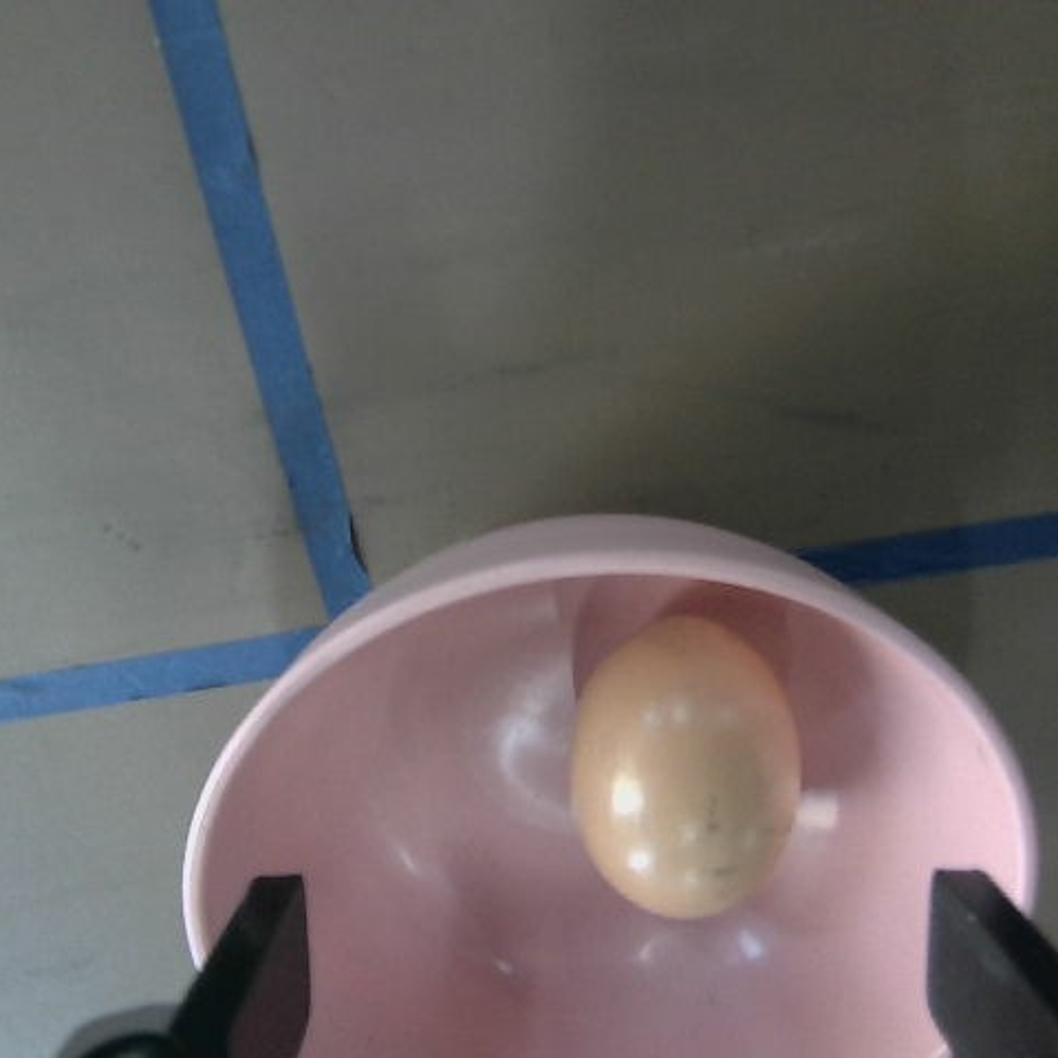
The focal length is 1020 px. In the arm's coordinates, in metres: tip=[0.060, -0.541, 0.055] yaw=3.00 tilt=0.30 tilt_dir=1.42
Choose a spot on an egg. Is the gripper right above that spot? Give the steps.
Egg: pixel (686, 750)
Where the gripper would land: (601, 797)
Gap right in the picture ~ 0.015 m
Gap up in the picture ~ 0.010 m
Picture right, in the arm's axes = (cos(yaw), sin(yaw)) = (cos(3.00), sin(3.00)) = (-0.990, 0.141)
Picture up, in the arm's axes = (-sin(yaw), cos(yaw)) = (-0.141, -0.990)
Move = gap right * picture right + gap up * picture up = 0.015 * (-0.990, 0.141) + 0.010 * (-0.141, -0.990) = (-0.016, -0.008) m
Goal = tip + move = (0.060, -0.541) + (-0.016, -0.008) = (0.044, -0.549) m
Distance to move = sqrt((-0.016)**2 + (-0.008)**2) = 0.018 m
Lined up (within 0.02 m)? 0.018 < 0.02, so yes
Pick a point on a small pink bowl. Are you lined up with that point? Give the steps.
Small pink bowl: pixel (397, 772)
Where the gripper would land: (601, 797)
Gap right in the picture ~ -0.039 m
Gap up in the picture ~ -0.005 m, after correcting for the viewing angle (in raw pixels, the point is above the landing spot)
Picture right, in the arm's axes = (cos(yaw), sin(yaw)) = (cos(3.00), sin(3.00)) = (-0.990, 0.141)
Picture up, in the arm's axes = (-sin(yaw), cos(yaw)) = (-0.141, -0.990)
Move = gap right * picture right + gap up * picture up = -0.039 * (-0.990, 0.141) + (-0.005) * (-0.141, -0.990) = (0.039, -0.001) m
Goal = tip + move = (0.060, -0.541) + (0.039, -0.001) = (0.099, -0.542) m
Distance to move = sqrt(0.039**2 + (-0.001)**2) = 0.039 m
Lined up (within 0.02 m)? 0.039 >= 0.02, so no
